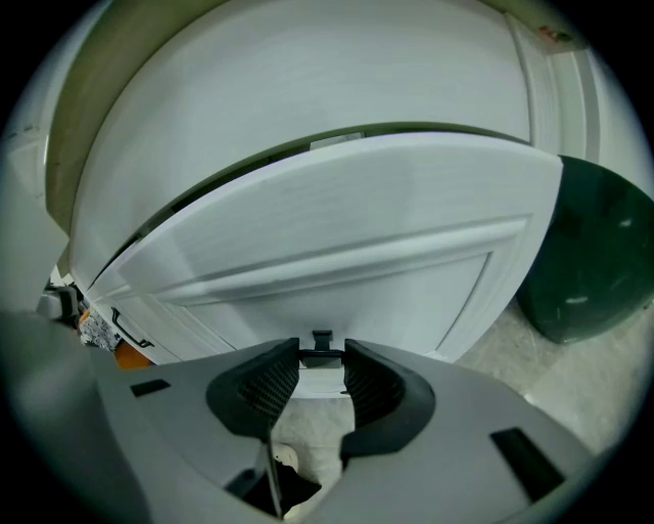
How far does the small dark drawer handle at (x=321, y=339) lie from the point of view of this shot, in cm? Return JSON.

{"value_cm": 11.1}

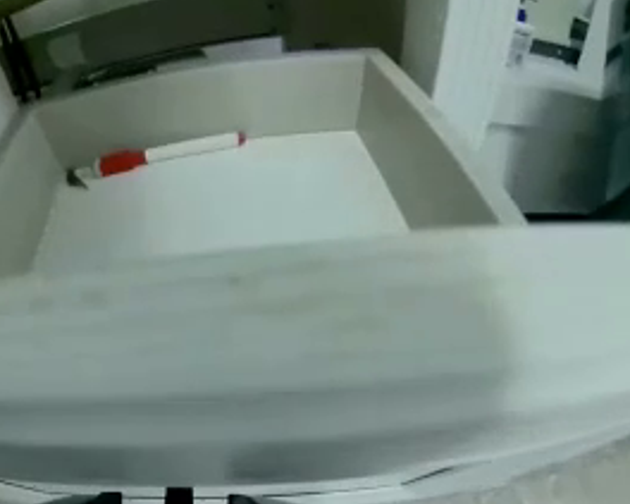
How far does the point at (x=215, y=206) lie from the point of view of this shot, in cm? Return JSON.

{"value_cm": 22.6}

